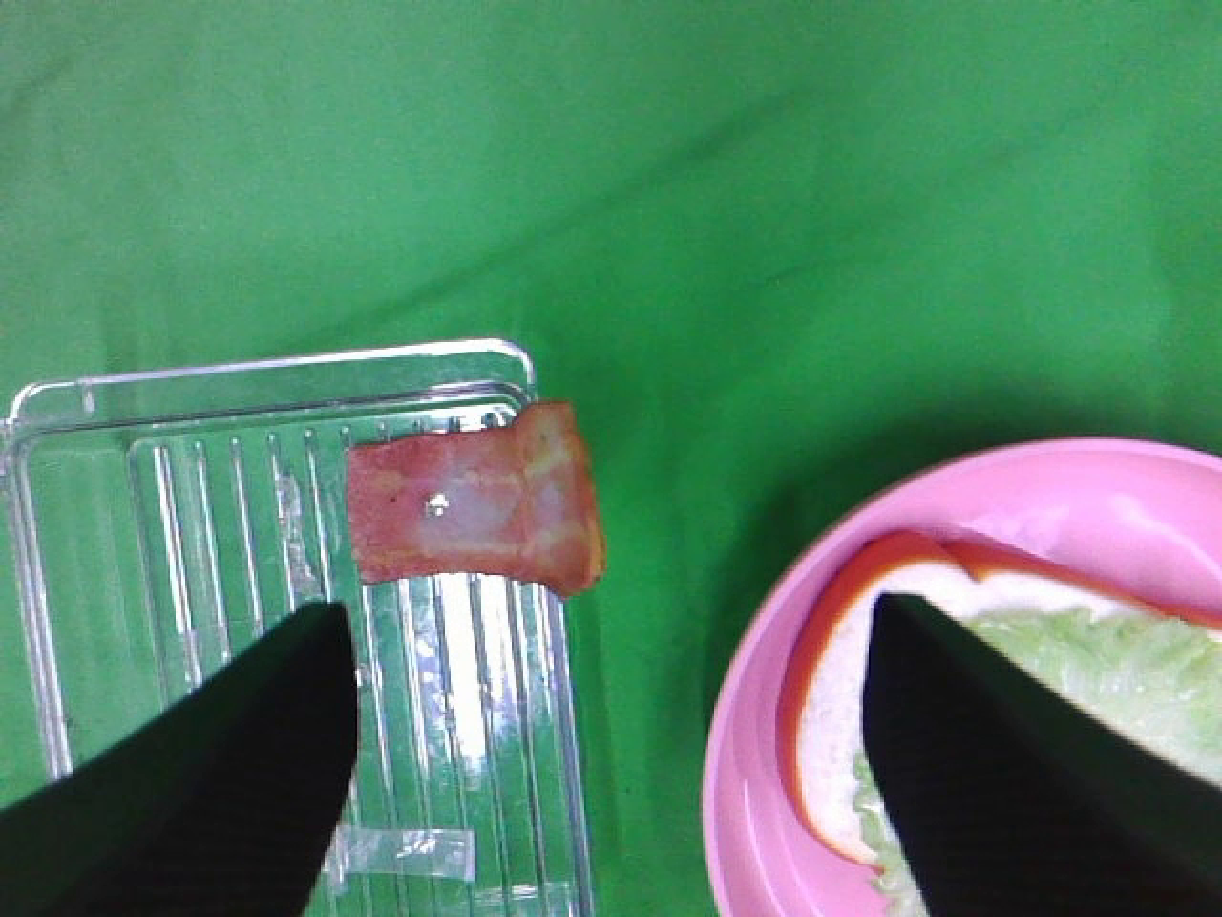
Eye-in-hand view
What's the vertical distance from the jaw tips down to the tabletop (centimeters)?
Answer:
16.6
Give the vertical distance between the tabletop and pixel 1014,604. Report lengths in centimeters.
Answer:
2.5
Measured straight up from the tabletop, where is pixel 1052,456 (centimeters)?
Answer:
2.9
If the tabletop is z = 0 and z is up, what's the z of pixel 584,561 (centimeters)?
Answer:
8.0
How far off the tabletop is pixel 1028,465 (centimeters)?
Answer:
2.5
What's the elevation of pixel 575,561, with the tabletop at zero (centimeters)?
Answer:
8.0
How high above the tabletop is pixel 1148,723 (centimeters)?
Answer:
2.7
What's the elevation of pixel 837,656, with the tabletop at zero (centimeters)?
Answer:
2.2
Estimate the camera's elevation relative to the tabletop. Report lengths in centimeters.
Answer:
28.4
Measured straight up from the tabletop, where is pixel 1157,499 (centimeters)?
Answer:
1.7
